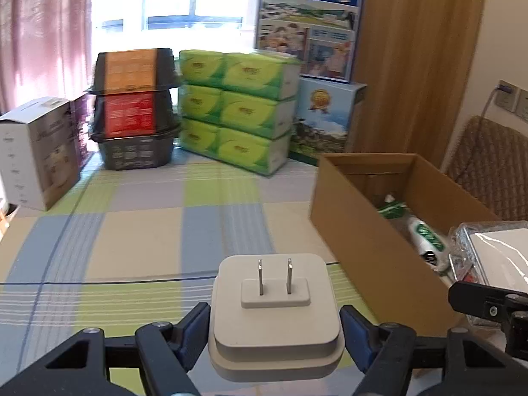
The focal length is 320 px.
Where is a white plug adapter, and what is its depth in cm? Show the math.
Pixel: (274, 315)
Endpoints: (210, 319), (338, 315)
Span in the image = sqrt((338 - 210)^2 + (319 - 315)^2) = 128 px
True span ≈ 5.3 cm
Depth = focal length * true span / span in the image = 320 * 5.3 / 128 = 13.2 cm
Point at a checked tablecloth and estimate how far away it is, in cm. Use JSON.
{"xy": [146, 239], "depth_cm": 47.7}
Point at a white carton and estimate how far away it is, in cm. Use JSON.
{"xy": [31, 149], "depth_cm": 41.1}
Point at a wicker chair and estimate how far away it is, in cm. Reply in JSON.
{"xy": [509, 175], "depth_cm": 72.0}
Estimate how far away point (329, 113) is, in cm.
65.4
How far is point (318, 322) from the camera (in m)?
0.125
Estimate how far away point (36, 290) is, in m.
0.355
